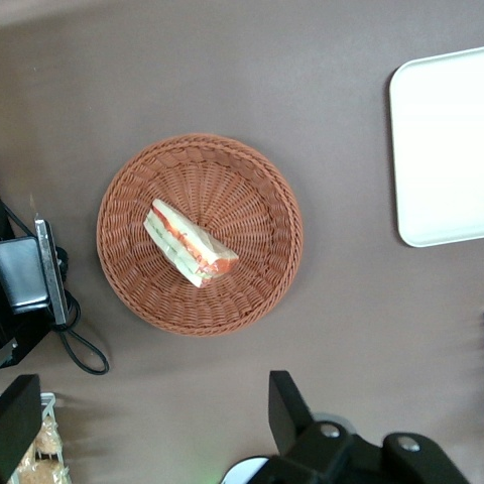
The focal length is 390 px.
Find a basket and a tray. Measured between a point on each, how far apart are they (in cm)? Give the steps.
Basket: pixel (257, 193), depth ≈ 58.1 cm
Tray: pixel (462, 151), depth ≈ 56.1 cm
Offset across the image ≈ 29.9 cm
Depth offset = 58.1 − 56.1 = 2.0 cm
Total distance = √(offset across the image² + depth offset²) = √(29.9² + 2.0²) = 30.0 cm
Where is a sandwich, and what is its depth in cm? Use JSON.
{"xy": [190, 243], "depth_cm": 52.0}
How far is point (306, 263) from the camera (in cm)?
61.2
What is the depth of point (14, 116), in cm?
57.6
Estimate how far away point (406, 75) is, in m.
0.540
